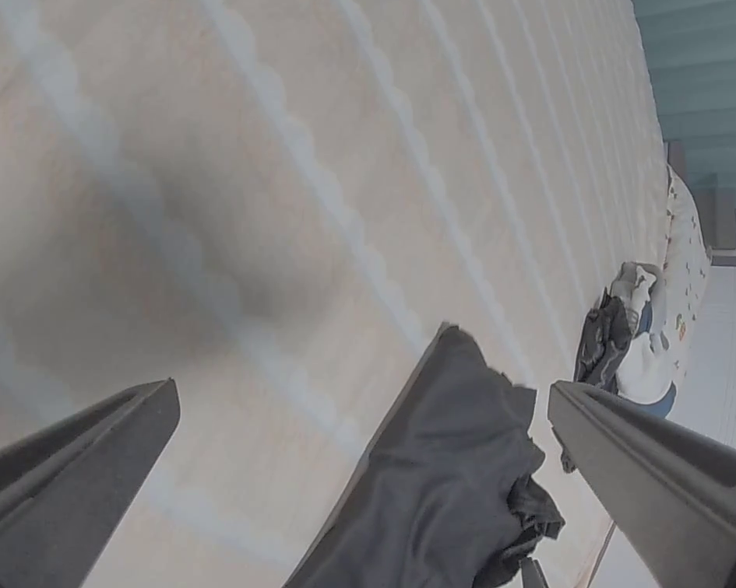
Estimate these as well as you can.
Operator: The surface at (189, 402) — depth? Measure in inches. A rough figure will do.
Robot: 7 in.
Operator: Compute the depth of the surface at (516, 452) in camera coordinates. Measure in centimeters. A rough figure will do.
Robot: Maybe 36 cm.
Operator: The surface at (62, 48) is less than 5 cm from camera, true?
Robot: no
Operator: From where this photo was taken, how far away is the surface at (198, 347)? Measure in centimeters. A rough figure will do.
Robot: Its depth is about 17 cm.
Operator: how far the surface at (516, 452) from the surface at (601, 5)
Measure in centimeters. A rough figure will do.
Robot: They're about 76 cm apart.
